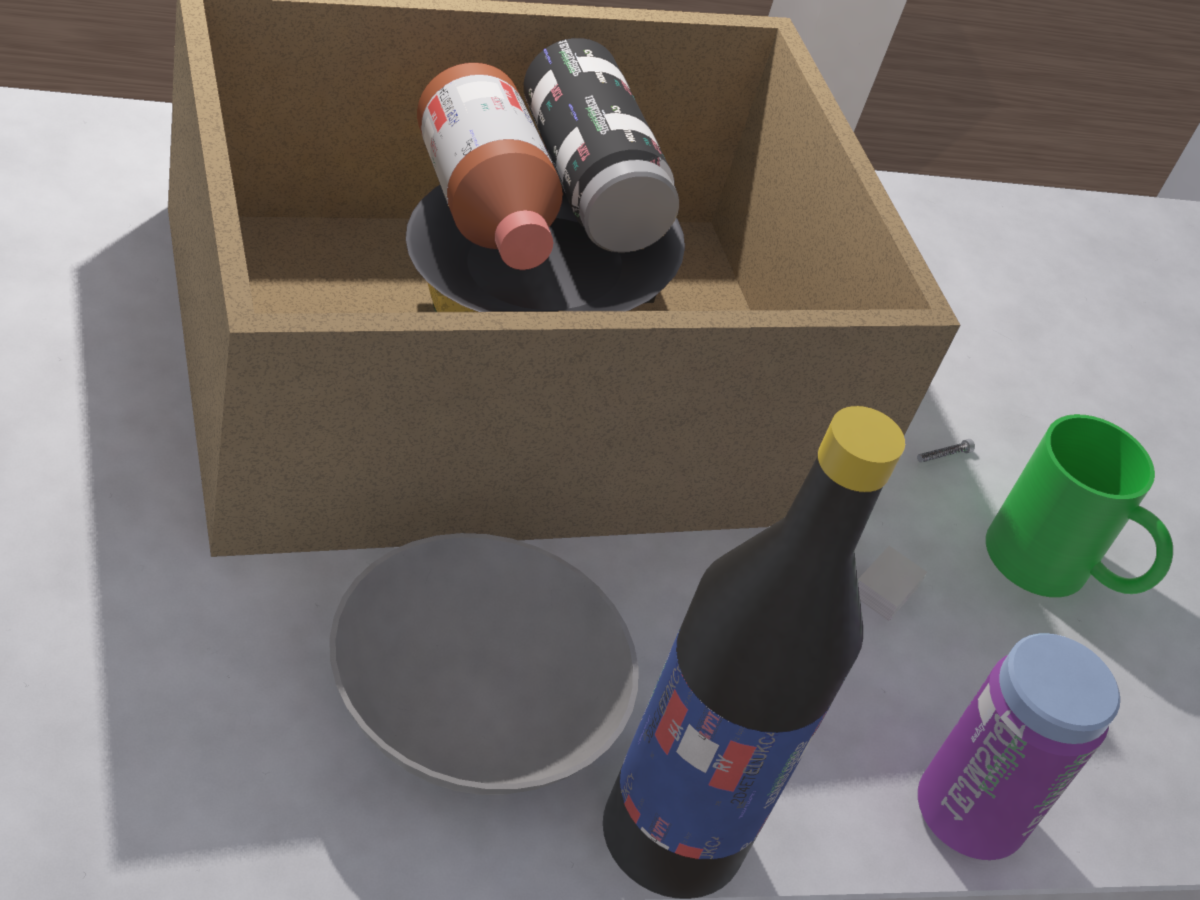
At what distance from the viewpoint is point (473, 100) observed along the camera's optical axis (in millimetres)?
958

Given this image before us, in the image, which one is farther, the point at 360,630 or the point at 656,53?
the point at 656,53

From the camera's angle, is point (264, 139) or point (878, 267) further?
point (264, 139)

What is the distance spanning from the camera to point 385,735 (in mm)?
836

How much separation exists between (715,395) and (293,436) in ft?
0.758

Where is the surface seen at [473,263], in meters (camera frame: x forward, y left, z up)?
(0.981, 0.075, 0.111)

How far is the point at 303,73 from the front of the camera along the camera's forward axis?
3.383ft

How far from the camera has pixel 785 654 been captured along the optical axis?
69.1 cm

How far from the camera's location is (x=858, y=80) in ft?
7.548

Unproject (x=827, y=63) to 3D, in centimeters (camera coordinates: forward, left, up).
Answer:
(227.2, -31.3, 53.2)

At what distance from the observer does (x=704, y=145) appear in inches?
45.55

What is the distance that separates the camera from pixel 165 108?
3.833 feet

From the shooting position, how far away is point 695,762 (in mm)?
749

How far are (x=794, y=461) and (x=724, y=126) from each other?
291mm

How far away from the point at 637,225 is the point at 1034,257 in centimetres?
45.6

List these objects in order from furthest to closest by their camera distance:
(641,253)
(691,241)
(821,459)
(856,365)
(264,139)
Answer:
1. (691,241)
2. (264,139)
3. (641,253)
4. (856,365)
5. (821,459)

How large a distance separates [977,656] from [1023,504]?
9.8 cm
